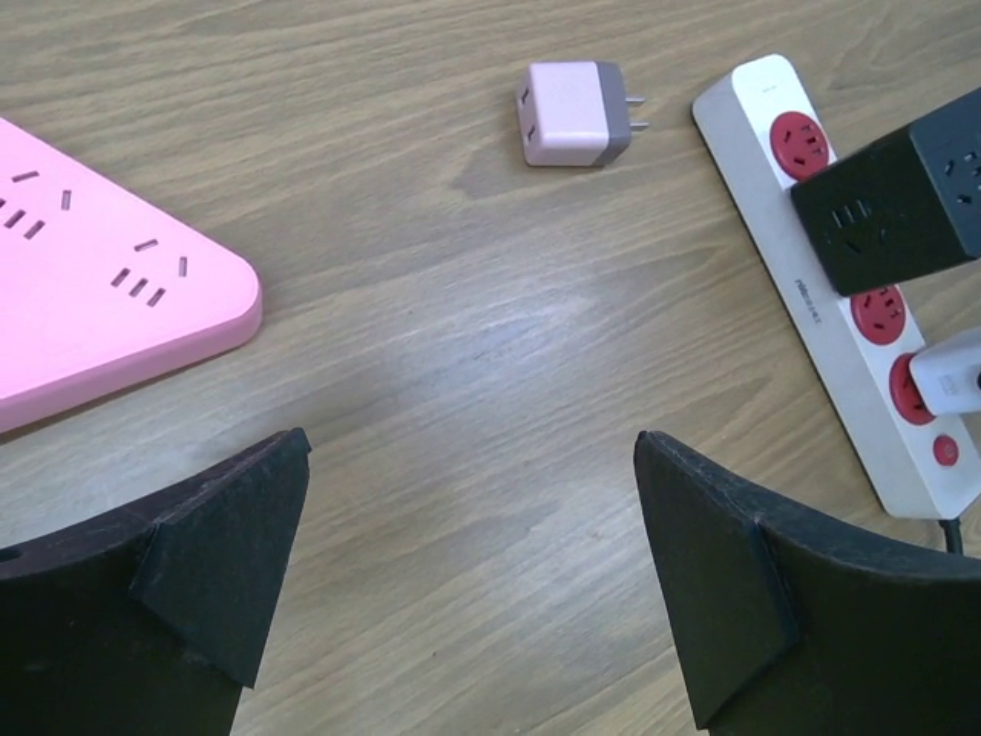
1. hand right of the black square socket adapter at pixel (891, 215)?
No.
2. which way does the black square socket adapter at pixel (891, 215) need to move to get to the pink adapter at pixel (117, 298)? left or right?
Left.
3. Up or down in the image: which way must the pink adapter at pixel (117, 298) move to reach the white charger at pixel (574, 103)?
Up.
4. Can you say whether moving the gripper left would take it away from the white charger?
Yes.
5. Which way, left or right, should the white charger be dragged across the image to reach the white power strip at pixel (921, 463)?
Right.
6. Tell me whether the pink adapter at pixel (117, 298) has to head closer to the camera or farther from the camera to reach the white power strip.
Farther.
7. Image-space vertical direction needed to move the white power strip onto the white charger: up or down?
Up.
